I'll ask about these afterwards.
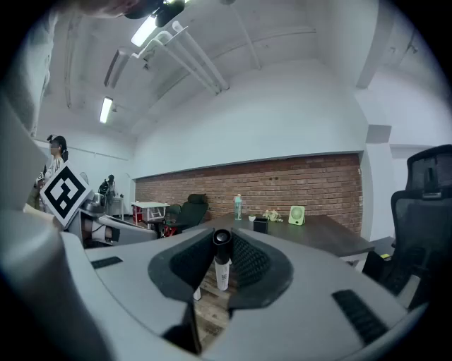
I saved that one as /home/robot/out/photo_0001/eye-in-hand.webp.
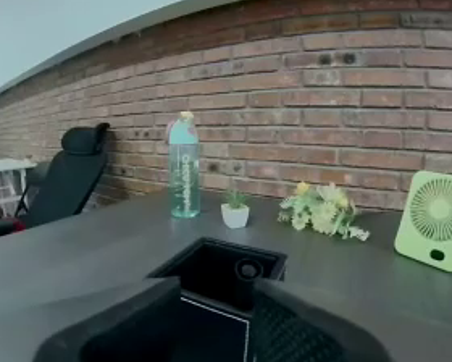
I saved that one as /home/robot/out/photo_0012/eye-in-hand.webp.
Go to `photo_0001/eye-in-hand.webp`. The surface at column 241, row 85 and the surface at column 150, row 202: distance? 3.04 meters.
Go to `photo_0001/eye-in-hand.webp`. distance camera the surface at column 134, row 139 3.51 meters.
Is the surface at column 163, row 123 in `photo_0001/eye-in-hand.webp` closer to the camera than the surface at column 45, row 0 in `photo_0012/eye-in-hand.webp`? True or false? False.
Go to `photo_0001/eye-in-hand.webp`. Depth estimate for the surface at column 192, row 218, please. 1.39 meters.
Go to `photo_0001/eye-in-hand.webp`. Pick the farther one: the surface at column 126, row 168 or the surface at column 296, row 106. The surface at column 126, row 168.
